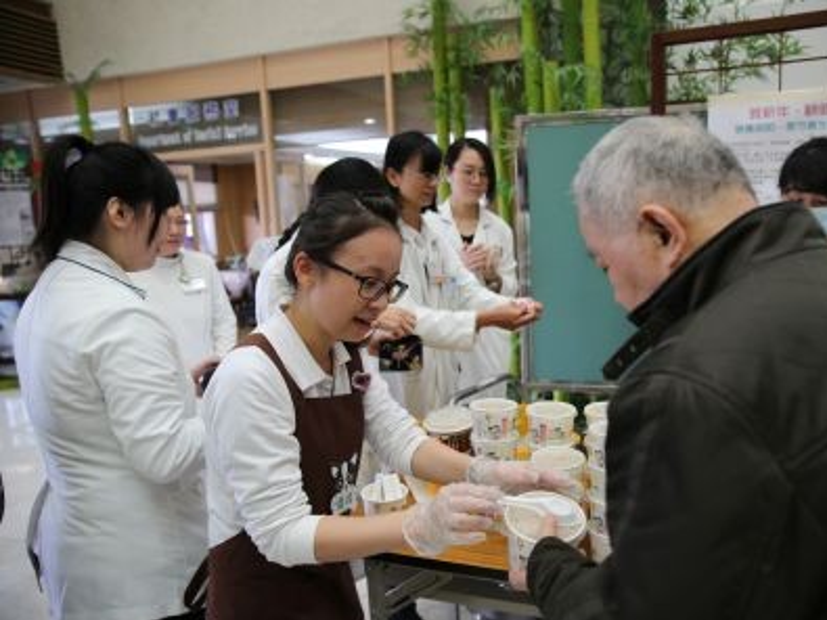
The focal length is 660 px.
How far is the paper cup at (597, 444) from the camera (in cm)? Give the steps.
Edge pixels: (596, 420), (594, 468)
Actual size ≈ 10.7 cm
Apparent size = sqrt((596 - 594)^2 + (468 - 420)^2) = 48 px
Distance = focal length * actual size / apparent size = 660 * 10.7 / 48 = 147.1 cm
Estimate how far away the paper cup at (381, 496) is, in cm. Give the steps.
Edge pixels: (361, 498), (408, 498)
Actual size ≈ 10.0 cm
Apparent size = 408 - 361 = 47 px
Distance = focal length * actual size / apparent size = 660 * 10.0 / 47 = 140.4 cm
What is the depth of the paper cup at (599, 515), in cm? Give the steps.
Edge pixels: (596, 498), (598, 531)
Actual size ≈ 6.5 cm
Apparent size = sqrt((598 - 596)^2 + (531 - 498)^2) = 33 px
Distance = focal length * actual size / apparent size = 660 * 6.5 / 33 = 130.0 cm
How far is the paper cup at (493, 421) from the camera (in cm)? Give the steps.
Edge pixels: (469, 409), (517, 409)
Actual size ≈ 11.5 cm
Apparent size = 517 - 469 = 48 px
Distance = focal length * actual size / apparent size = 660 * 11.5 / 48 = 158.1 cm
